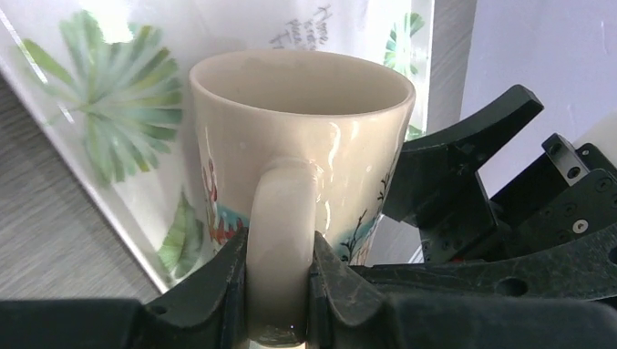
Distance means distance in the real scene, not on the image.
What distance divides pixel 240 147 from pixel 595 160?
0.157m

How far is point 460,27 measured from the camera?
47.2 centimetres

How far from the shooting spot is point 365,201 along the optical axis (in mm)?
154

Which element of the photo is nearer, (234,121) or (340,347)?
(340,347)

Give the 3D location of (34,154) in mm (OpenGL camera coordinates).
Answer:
(-104, 8, -142)

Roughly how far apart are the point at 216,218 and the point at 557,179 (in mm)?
163

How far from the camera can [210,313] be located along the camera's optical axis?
2.69 inches

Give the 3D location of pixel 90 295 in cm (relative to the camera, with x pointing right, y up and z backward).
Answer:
(-10.5, -5.8, -18.1)

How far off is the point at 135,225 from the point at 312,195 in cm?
10.8

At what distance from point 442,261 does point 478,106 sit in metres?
0.425

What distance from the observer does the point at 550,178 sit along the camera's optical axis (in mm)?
202

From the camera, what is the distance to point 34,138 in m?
0.141

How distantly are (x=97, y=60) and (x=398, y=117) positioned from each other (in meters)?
0.115

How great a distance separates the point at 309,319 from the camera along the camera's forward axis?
0.352 ft

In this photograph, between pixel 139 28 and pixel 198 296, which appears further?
pixel 139 28

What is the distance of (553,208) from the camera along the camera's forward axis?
0.570ft

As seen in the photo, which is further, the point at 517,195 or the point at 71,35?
the point at 517,195

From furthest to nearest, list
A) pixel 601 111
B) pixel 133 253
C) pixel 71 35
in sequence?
1. pixel 601 111
2. pixel 133 253
3. pixel 71 35

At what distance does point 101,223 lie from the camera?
0.571 ft

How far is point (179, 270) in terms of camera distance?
0.711 feet

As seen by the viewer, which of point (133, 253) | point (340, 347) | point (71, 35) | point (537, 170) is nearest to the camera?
point (340, 347)

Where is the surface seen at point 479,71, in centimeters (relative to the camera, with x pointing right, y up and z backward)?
(23.2, 14.0, -55.3)

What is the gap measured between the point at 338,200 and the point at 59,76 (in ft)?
0.363
